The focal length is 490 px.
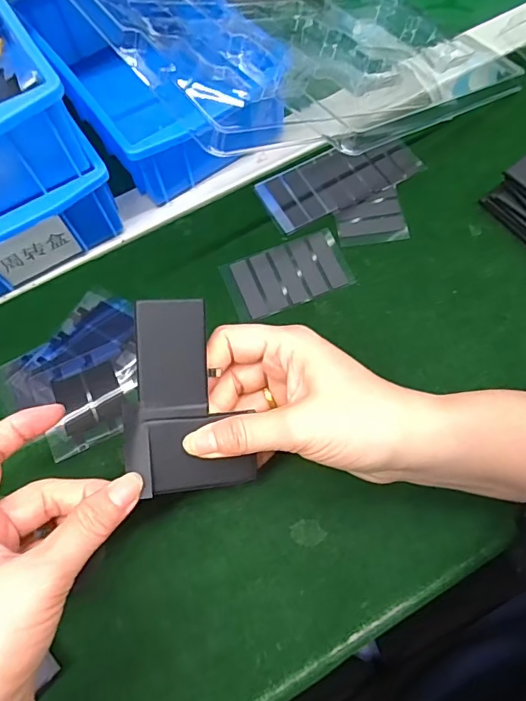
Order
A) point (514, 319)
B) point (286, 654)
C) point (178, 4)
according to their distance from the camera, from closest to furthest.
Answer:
1. point (286, 654)
2. point (514, 319)
3. point (178, 4)

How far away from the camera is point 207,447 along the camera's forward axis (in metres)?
0.242

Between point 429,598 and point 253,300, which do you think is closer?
point 429,598

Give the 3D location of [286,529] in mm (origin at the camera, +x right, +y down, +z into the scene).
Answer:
(14, 103, 284)

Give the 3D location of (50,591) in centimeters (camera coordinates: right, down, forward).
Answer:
(-8.2, 9.2, 19.1)

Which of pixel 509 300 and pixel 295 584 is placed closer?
pixel 295 584

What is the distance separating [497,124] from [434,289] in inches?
6.61

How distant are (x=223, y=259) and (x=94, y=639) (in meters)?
0.248

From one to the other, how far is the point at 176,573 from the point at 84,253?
0.229 metres

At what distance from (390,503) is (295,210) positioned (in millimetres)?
218

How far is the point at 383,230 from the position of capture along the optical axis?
358mm

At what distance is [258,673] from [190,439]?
129mm

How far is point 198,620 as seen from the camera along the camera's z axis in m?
0.270

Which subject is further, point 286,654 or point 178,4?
point 178,4

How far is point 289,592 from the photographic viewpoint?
0.271 meters

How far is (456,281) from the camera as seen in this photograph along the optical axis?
33.9 centimetres

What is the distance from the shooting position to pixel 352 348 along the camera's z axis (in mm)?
326

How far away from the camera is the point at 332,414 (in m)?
0.225

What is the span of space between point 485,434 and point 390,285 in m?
0.142

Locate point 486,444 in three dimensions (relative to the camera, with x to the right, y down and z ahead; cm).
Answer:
(10.2, 4.3, 22.3)

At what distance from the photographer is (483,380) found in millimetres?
312

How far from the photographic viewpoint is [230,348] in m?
0.254

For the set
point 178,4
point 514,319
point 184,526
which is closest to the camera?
point 184,526
